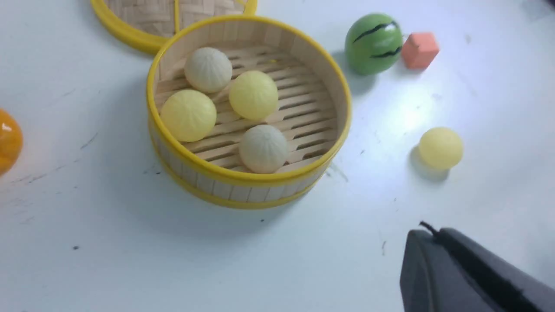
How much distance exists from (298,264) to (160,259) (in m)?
0.139

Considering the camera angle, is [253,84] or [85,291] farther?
[253,84]

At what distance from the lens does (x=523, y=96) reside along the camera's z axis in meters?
0.625

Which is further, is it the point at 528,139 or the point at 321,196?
the point at 528,139

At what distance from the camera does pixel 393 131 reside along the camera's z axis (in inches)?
21.26

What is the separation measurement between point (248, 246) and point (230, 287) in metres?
0.045

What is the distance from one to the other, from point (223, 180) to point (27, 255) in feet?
0.619

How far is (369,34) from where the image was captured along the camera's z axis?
0.502m

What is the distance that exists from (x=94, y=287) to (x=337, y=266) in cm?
23.8

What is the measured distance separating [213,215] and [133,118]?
0.150m

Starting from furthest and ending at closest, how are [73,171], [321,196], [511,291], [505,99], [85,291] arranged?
[505,99] → [321,196] → [73,171] → [85,291] → [511,291]

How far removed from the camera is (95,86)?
1.529 ft

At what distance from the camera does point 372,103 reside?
0.558 metres

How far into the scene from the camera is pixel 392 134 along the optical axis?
1.762ft

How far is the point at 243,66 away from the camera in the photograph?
48.4 cm

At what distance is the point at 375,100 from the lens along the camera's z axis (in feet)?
1.845

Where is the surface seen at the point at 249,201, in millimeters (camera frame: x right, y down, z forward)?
(-32, 43, 414)

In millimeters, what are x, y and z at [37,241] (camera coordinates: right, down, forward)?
(-225, 75, 365)

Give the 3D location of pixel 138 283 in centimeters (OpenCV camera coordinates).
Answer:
(-13.1, 11.4, 36.5)

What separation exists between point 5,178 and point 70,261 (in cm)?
11.1

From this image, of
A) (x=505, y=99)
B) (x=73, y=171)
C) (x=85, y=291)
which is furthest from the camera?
(x=505, y=99)

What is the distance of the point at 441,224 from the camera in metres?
0.476

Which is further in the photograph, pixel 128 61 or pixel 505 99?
pixel 505 99
